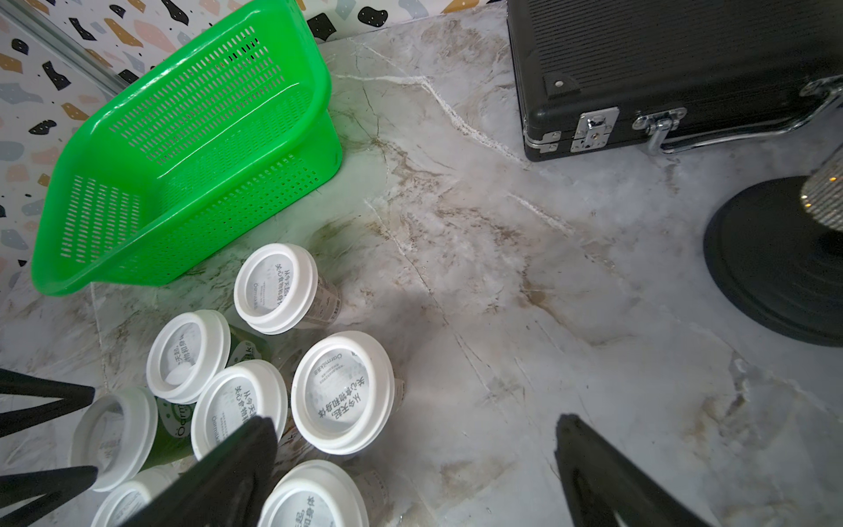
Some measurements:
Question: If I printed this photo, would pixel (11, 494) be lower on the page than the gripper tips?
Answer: Yes

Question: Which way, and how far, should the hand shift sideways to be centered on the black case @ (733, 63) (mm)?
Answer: Right by 219mm

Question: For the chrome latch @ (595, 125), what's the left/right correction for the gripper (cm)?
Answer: Right by 14cm

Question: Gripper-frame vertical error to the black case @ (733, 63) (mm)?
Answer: Up by 111mm

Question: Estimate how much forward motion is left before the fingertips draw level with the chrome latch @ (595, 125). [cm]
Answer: About 20cm

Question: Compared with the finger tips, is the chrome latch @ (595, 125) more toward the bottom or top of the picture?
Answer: Top

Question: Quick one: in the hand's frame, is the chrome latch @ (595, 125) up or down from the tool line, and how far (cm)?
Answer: Up by 7cm

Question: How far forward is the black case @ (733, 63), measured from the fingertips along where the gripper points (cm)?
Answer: About 18cm

